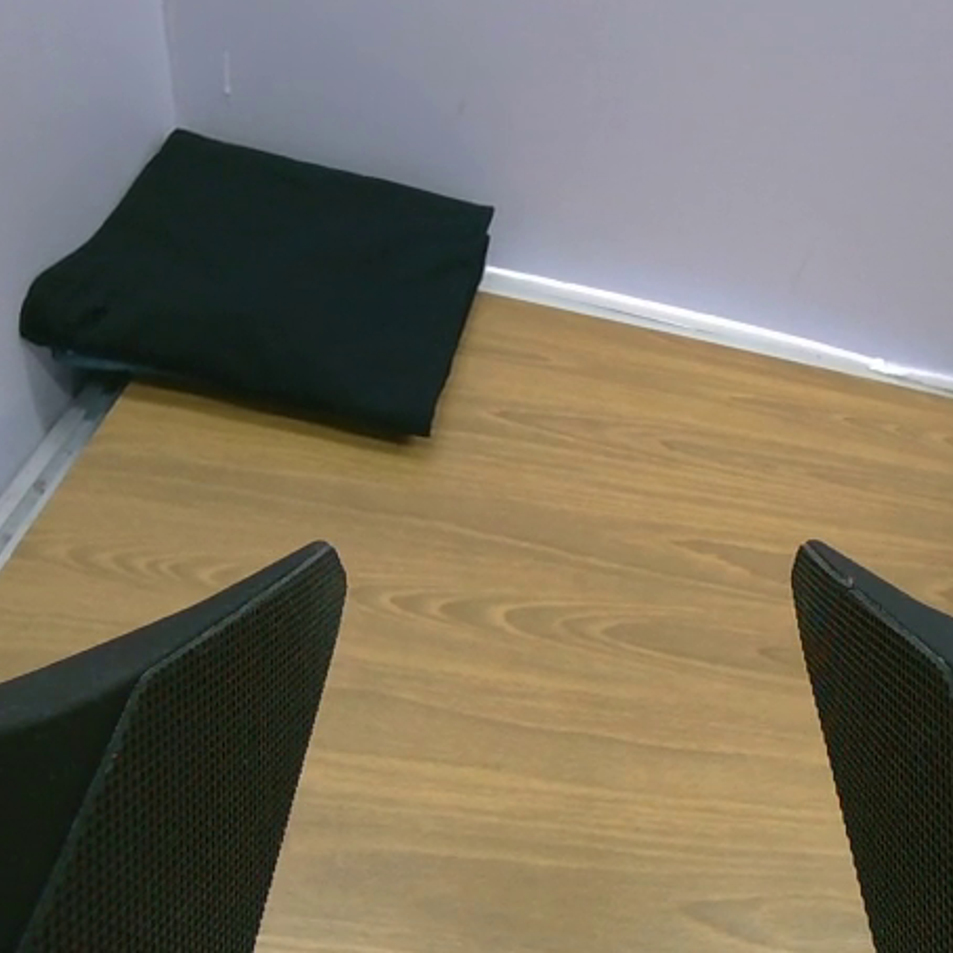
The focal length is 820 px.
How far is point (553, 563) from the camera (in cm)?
49.6
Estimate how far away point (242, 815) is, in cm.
10.9
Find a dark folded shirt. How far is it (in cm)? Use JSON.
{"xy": [265, 276], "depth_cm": 54.3}
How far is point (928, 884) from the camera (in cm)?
9.2
